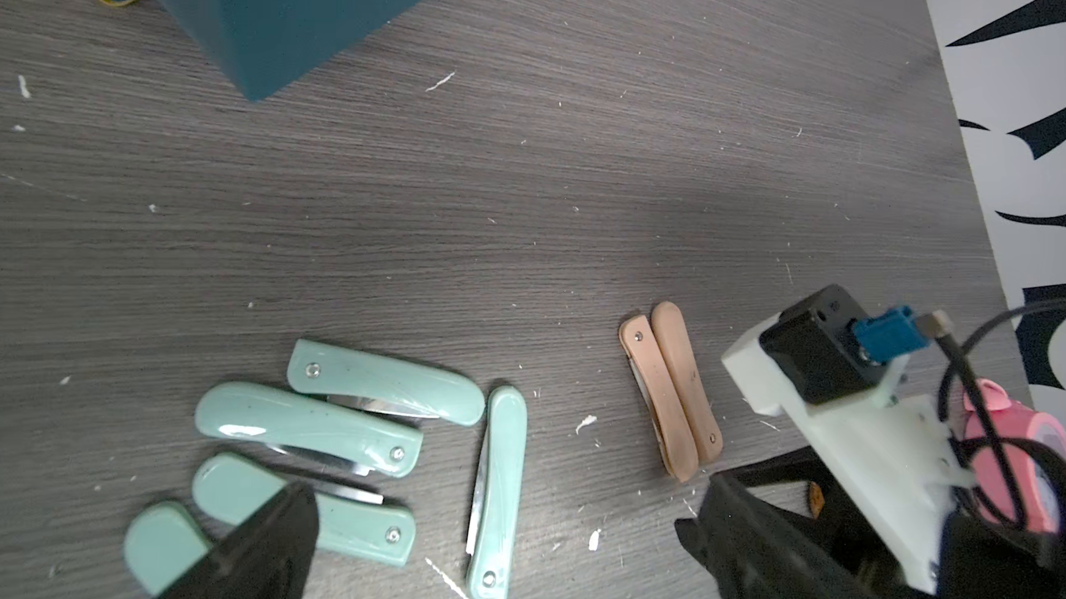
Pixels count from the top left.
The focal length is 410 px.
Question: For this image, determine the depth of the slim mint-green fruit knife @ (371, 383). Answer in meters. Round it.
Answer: The camera is 0.20 m from the slim mint-green fruit knife @ (371, 383).

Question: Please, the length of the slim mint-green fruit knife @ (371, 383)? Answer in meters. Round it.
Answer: Approximately 0.10 m.

